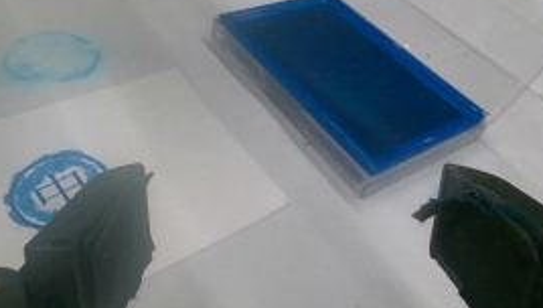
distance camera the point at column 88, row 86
22.2 centimetres
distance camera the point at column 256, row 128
22.0 centimetres
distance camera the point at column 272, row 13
26.9 centimetres
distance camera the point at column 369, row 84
23.6 centimetres
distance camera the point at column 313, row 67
23.7 centimetres
